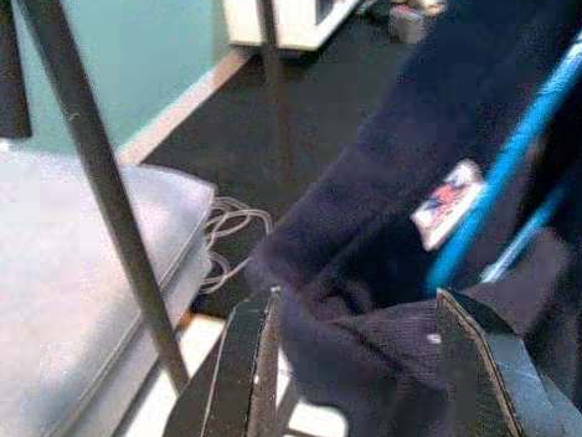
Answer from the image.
> the depth at point (493, 355)?
About 80 millimeters.
> What is the true 3D distance from point (94, 277) to point (107, 293)?
About 37 millimeters.
> Point (268, 392) — depth?
About 87 millimeters.
> Given 1700 millimeters, is point (94, 277) nearer the camera than that? Answer yes or no.
Yes.
> Compared with point (107, 293), is point (122, 430) closer to the camera? Answer yes or no.
No.
